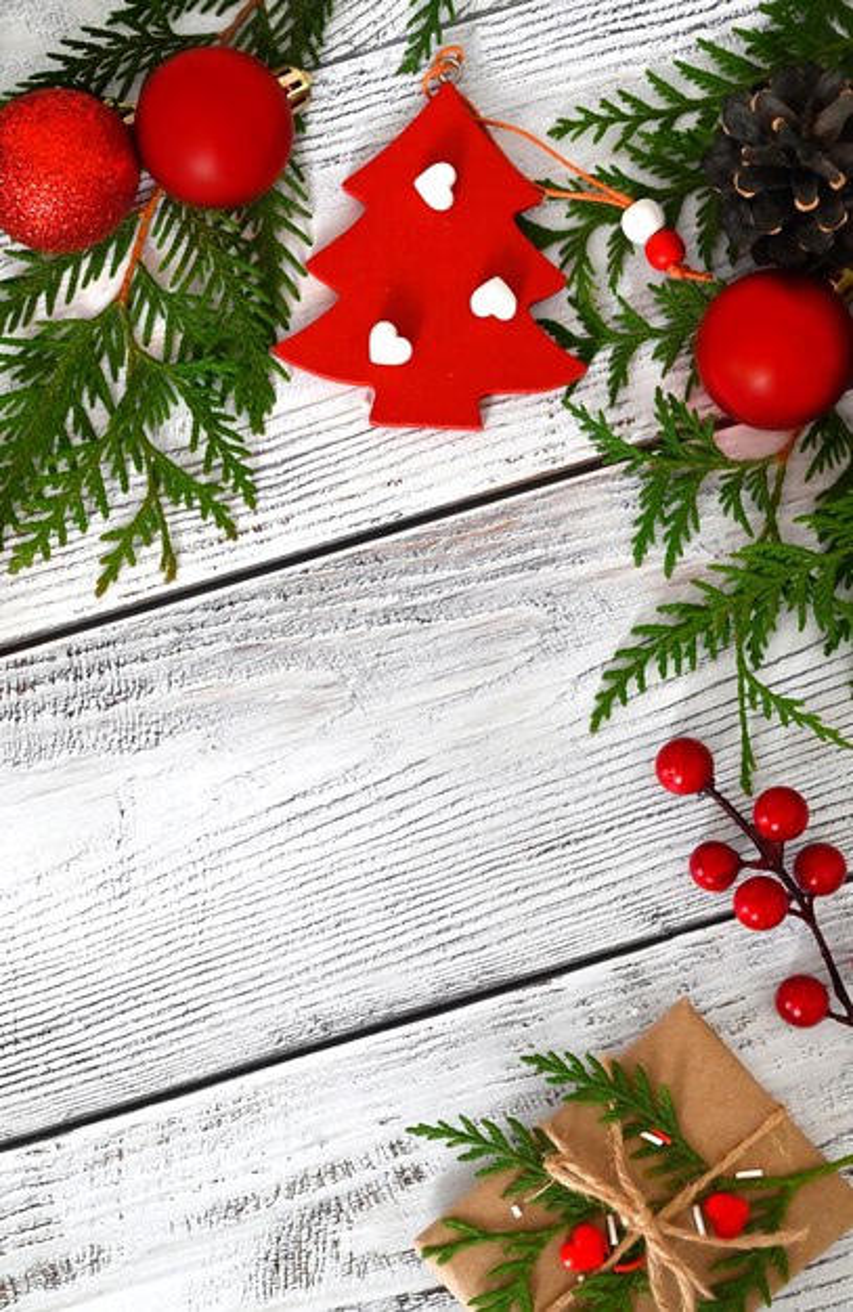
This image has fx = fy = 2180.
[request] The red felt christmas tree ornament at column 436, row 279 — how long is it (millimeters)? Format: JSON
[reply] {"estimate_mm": 95}
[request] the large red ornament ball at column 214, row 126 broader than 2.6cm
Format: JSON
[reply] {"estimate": true}
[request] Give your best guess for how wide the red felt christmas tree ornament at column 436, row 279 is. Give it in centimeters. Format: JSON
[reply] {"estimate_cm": 6.4}
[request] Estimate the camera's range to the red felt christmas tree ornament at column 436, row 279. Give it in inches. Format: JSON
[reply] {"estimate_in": 22.1}
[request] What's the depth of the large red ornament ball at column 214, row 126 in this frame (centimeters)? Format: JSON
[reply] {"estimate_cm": 53.6}
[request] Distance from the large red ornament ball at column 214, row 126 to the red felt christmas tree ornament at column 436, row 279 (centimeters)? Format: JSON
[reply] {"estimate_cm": 6.9}
